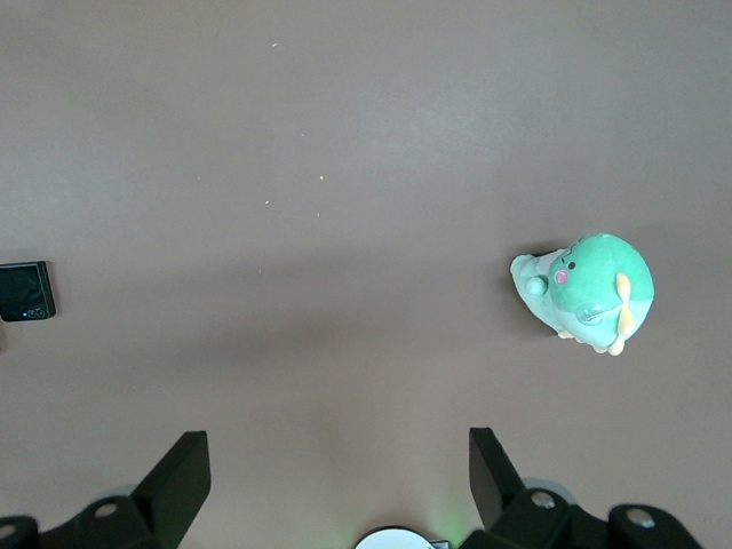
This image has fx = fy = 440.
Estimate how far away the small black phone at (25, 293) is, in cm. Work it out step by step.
Real size ≈ 8.4 cm
Opposite edges: (23, 263), (28, 320)
Size in the image = √((28 - 23)² + (320 - 263)²) = 57 px
Distance = focal length × real size / size in the image = 440 × 8.4 / 57 = 64.8 cm
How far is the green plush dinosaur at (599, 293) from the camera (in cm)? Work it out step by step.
Real size ≈ 13.4 cm
Opposite edges: (546, 254), (641, 325)
Size in the image = √((641 - 546)² + (325 - 254)²) = 119 px
Distance = focal length × real size / size in the image = 440 × 13.4 / 119 = 49.5 cm
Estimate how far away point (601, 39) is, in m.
0.556
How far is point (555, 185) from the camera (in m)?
0.597
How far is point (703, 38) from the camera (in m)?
0.554
